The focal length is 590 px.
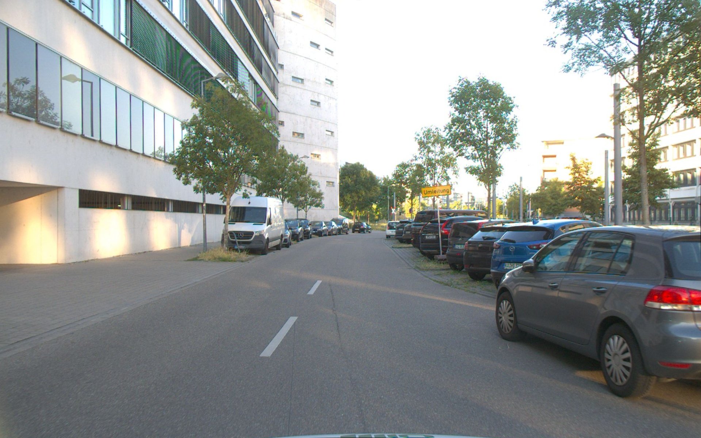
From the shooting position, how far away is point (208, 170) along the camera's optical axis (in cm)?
2265

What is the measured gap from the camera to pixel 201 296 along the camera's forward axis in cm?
1209

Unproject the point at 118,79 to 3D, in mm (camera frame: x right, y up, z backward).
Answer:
(-9072, 4951, -22529)

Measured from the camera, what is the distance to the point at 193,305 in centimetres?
1075

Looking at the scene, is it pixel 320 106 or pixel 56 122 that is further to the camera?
pixel 320 106

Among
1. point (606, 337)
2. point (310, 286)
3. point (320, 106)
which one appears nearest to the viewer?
point (606, 337)

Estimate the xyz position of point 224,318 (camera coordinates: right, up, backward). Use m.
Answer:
(-2.08, -1.55, -9.31)

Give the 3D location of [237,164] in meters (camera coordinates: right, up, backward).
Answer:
(-4.47, 1.81, -22.09)

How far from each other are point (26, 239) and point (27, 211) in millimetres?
826

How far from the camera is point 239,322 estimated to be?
8838 millimetres

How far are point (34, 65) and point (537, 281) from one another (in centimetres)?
1563

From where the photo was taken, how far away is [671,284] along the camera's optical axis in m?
4.89

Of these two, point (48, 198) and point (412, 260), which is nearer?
point (48, 198)

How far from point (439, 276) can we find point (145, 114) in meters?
15.3

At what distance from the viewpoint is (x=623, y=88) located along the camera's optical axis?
32.8 feet

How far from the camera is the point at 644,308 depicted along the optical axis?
4990 millimetres

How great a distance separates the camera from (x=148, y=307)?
1042 centimetres

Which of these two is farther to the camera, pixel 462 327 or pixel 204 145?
pixel 204 145

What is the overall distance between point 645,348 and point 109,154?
20.8m

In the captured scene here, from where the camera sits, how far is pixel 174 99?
2931cm

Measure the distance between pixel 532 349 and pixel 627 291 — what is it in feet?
6.98

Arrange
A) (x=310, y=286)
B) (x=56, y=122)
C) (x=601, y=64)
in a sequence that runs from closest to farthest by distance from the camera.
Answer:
(x=601, y=64), (x=310, y=286), (x=56, y=122)

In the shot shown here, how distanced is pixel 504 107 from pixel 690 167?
58509mm
